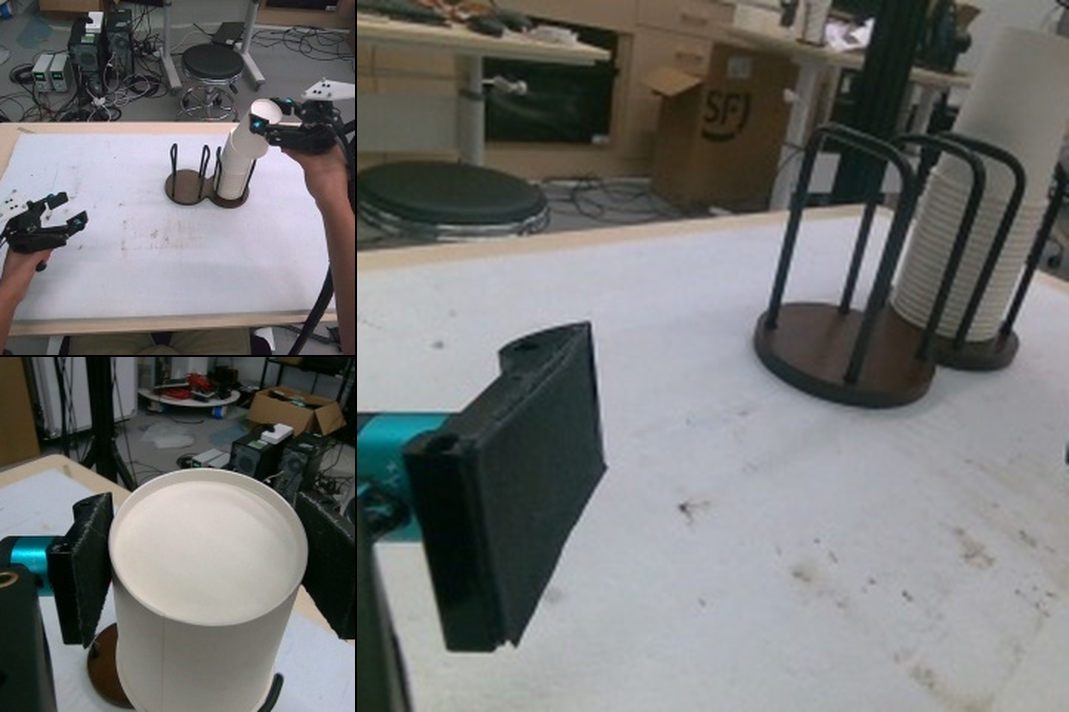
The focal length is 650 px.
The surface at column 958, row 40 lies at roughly 306cm from the camera.
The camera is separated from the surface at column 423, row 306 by 35cm.
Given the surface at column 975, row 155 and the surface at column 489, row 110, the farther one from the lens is the surface at column 489, row 110.
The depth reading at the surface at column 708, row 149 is 266cm.
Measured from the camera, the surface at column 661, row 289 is 42cm away.
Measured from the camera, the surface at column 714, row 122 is 261cm away.
